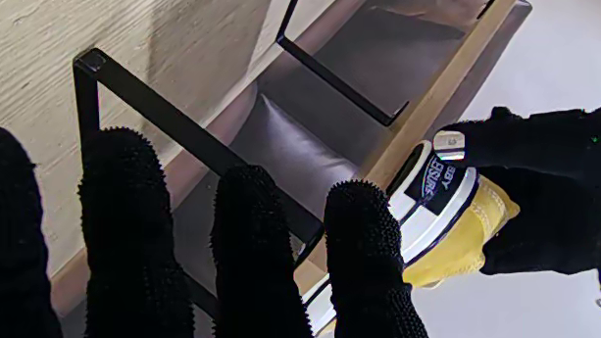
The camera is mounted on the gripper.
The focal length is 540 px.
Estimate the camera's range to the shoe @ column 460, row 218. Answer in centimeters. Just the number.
28.4
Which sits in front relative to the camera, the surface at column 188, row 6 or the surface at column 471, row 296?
surface at column 188, row 6
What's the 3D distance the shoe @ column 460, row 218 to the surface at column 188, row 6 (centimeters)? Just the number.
21.5
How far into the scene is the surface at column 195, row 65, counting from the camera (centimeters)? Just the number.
43.1
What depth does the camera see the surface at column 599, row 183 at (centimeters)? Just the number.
25.3
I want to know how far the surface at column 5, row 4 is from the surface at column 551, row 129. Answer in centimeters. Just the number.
23.9
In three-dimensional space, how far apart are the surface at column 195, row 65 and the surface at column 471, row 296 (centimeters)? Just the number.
34.3
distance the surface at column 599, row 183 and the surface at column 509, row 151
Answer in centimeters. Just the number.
4.0
